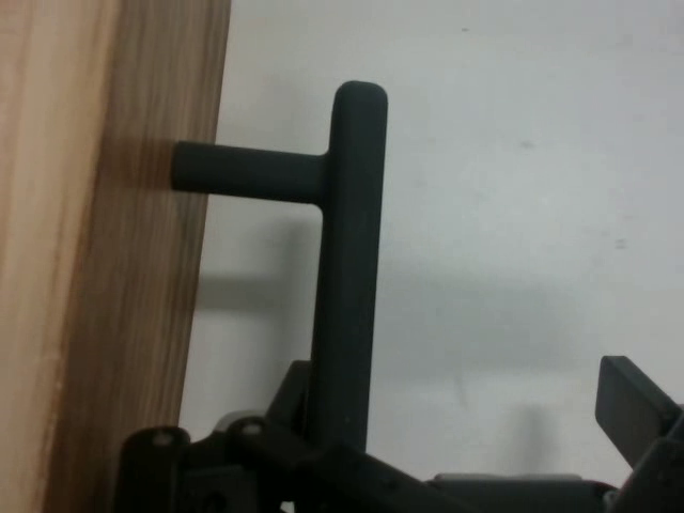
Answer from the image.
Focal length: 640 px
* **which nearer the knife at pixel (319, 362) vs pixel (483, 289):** not found
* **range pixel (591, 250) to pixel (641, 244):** 2 cm
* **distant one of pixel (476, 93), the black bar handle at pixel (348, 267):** pixel (476, 93)
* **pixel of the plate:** not in the image
